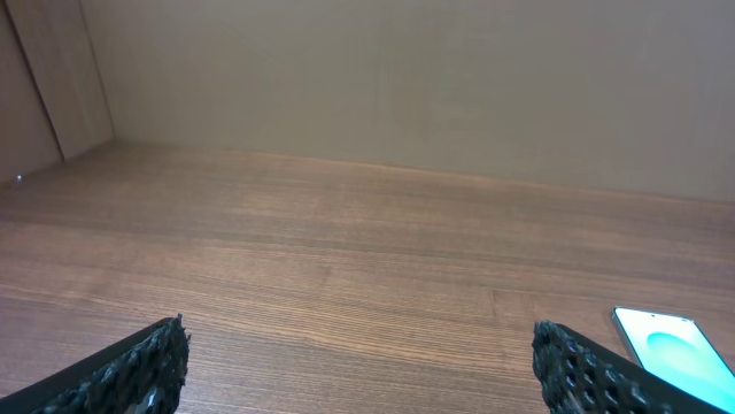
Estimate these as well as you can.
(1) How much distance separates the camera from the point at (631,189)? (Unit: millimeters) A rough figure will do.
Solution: About 595 millimeters
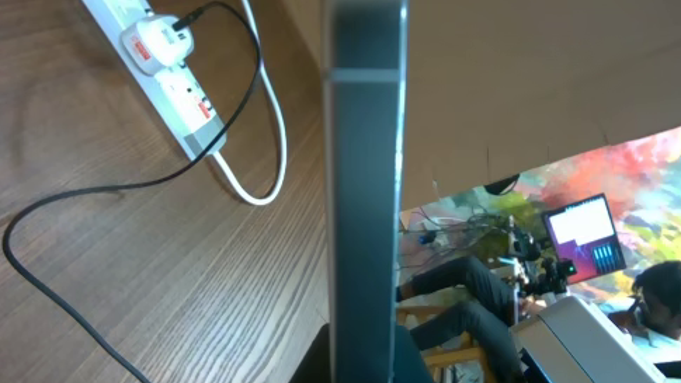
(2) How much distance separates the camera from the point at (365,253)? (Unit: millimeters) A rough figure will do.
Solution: About 57 millimeters
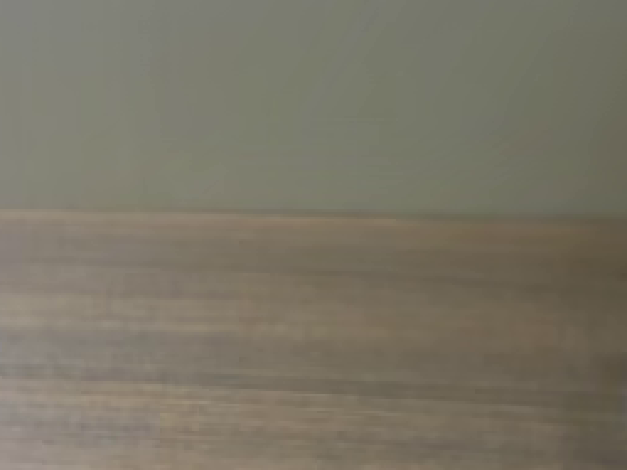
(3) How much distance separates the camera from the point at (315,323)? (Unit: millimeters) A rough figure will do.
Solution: About 494 millimeters
